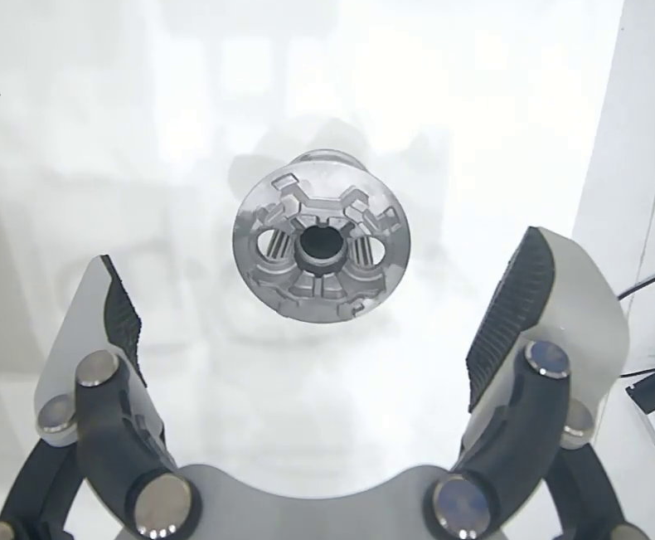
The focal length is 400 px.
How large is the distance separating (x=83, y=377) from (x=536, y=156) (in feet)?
0.60

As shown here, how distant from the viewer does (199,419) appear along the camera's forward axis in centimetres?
25.8

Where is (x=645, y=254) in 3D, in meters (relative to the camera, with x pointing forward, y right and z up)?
(0.786, 0.635, 0.024)

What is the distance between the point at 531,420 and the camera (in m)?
0.07

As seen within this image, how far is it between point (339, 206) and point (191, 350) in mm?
148

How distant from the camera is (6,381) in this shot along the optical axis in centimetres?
25.1

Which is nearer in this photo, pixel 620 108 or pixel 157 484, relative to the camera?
pixel 157 484

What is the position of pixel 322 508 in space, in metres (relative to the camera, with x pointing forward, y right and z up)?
(0.070, -0.001, -0.038)

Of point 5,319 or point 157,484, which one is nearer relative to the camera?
point 157,484

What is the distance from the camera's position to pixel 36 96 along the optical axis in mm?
166

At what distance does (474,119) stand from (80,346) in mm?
161

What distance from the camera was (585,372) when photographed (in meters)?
0.08

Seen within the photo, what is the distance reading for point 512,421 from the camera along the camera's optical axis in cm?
7.1

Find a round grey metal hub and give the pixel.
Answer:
[317, 248]

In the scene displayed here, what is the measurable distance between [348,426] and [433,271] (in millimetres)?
112

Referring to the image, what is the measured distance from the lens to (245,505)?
0.07 metres

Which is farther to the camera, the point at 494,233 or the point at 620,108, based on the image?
the point at 620,108

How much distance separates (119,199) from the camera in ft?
0.62
